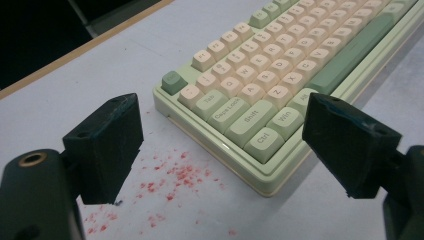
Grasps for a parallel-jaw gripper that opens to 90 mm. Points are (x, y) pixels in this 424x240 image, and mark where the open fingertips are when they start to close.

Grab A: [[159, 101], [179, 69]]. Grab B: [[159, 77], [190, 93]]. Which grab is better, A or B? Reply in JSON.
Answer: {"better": "A", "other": "blocked"}

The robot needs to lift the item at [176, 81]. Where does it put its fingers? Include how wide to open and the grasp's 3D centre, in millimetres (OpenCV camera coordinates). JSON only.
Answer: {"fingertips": [[157, 94], [188, 74]], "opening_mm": 34, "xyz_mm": [-36, -34, 201]}

